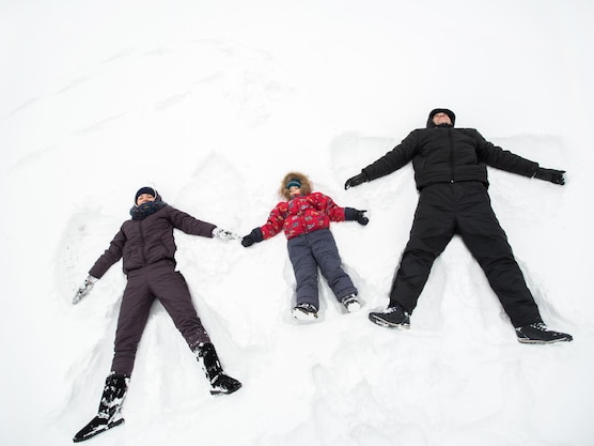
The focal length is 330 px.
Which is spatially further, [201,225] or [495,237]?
[201,225]

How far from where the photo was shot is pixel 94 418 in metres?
2.69

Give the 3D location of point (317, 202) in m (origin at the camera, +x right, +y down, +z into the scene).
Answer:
(0.22, -0.22, 3.48)

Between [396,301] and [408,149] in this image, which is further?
[408,149]

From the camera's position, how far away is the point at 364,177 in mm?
3586

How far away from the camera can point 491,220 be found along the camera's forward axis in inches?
121

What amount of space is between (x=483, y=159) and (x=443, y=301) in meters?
1.75

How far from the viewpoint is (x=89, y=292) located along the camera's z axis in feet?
11.5

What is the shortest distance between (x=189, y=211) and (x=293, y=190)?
1275 millimetres

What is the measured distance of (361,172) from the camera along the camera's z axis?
11.8 feet

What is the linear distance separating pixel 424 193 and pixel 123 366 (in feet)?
10.9

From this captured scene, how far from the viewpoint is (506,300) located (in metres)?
2.78

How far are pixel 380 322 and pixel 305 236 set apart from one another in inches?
43.0

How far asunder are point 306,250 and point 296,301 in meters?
0.50

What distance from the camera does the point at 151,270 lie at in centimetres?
334

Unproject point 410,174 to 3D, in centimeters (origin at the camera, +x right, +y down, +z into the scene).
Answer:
(128, -54, 369)

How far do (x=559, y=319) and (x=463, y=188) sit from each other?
54.0 inches

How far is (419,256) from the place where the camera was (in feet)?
9.89

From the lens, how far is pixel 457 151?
11.3 feet

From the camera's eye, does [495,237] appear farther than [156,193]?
No

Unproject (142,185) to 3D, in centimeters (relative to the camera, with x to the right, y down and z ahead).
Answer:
(-194, -47, 409)
